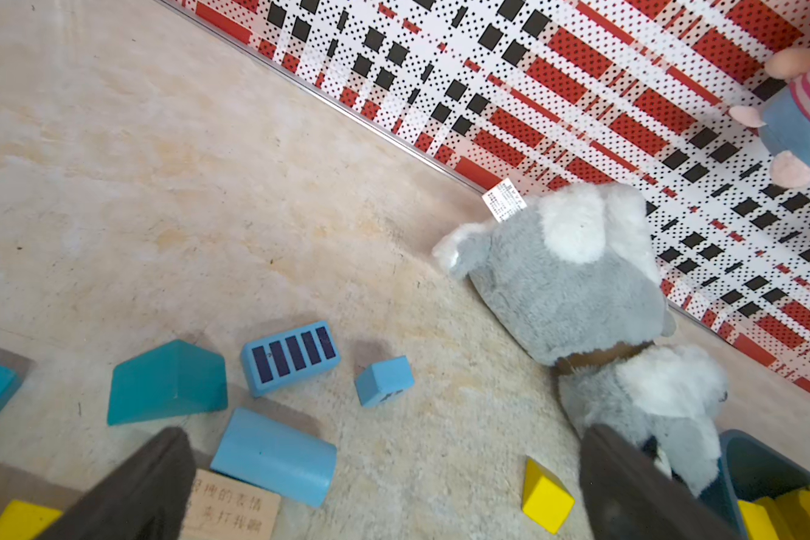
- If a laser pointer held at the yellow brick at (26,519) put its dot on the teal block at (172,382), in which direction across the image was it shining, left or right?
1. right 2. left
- 1.
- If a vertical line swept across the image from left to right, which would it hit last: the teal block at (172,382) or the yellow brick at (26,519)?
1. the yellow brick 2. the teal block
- 2.
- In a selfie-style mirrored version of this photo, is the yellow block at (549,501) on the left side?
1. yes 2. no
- 1.
